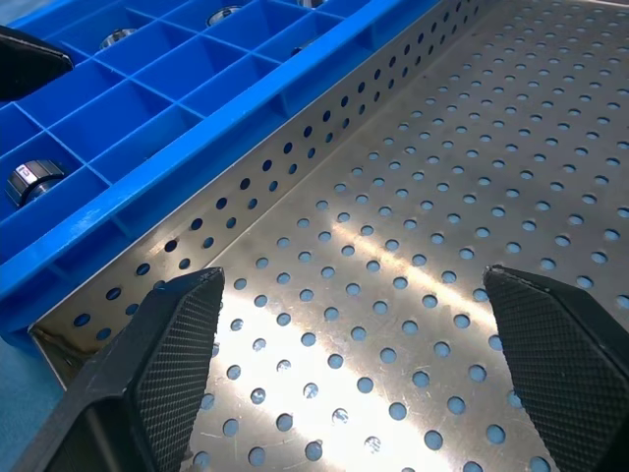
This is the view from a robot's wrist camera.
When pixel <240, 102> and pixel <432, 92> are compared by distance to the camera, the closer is pixel <240, 102>.
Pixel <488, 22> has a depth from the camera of 13 in.
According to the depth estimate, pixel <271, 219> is 9 in from the camera.
